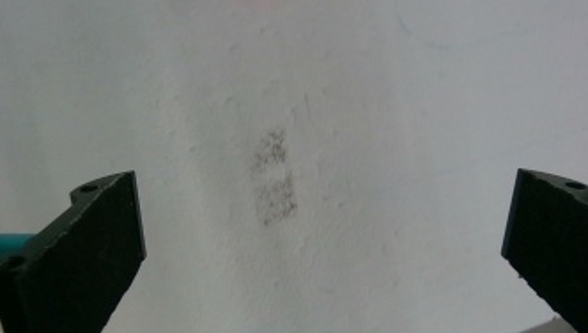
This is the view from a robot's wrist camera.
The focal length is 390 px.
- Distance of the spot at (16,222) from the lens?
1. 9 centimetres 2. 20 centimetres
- 2
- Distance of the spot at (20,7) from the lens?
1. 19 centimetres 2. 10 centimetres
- 1
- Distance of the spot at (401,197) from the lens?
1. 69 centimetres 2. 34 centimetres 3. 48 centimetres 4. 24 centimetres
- 4
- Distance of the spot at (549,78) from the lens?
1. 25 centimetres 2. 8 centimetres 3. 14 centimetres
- 1
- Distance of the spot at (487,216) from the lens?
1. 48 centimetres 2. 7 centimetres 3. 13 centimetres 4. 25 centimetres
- 4
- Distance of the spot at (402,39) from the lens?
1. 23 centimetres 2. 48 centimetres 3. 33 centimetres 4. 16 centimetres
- 1
